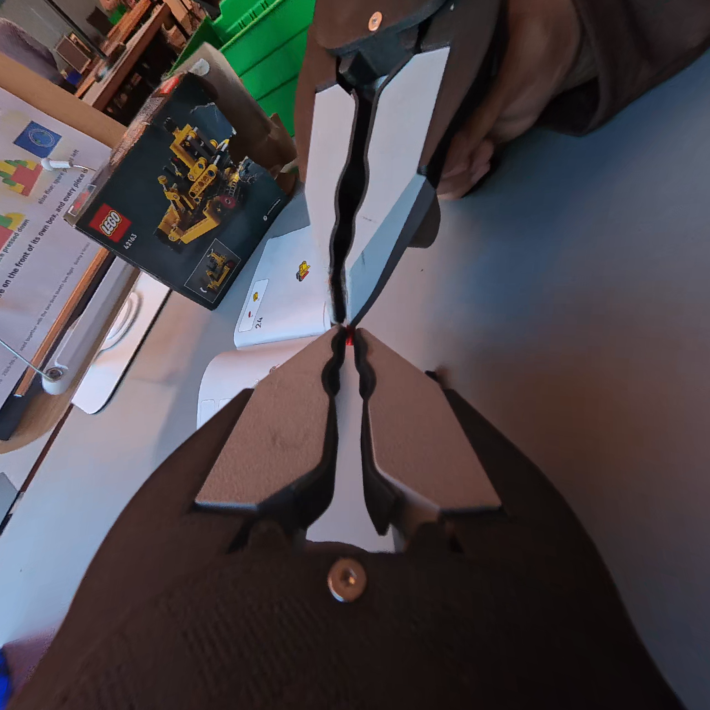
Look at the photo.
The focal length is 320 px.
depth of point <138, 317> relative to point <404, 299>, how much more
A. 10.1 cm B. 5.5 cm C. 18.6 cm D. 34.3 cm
C
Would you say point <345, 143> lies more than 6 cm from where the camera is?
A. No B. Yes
B
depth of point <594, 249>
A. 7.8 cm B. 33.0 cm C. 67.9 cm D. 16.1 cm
D
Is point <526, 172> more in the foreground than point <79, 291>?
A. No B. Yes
B
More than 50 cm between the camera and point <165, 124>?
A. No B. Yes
A
